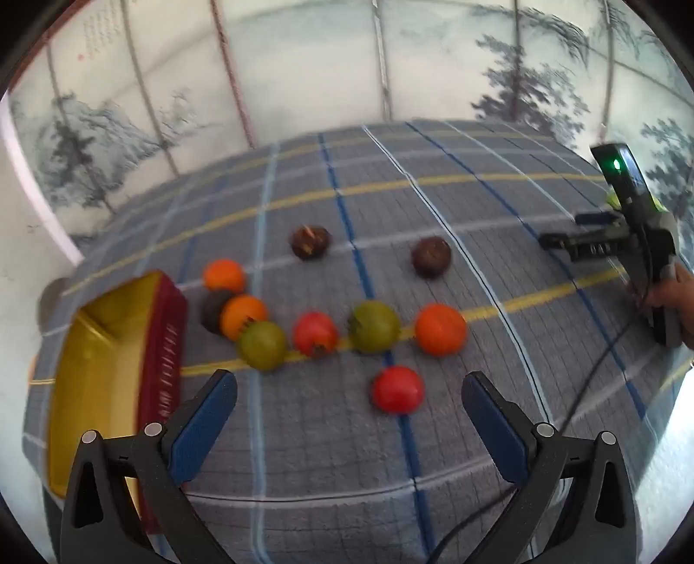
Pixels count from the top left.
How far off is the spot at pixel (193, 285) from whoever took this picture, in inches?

12.4 inches.

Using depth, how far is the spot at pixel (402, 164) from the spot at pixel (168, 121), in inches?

38.8 inches.

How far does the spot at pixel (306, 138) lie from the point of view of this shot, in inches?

28.9 inches.

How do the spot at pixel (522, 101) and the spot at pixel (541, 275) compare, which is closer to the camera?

The spot at pixel (541, 275).

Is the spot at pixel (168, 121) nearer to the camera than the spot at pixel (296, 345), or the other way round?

The spot at pixel (296, 345).

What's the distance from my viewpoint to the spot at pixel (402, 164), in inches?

18.9 inches.

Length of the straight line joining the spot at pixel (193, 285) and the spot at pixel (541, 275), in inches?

17.0 inches.

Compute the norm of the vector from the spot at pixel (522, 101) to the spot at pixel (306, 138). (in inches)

33.4 inches.

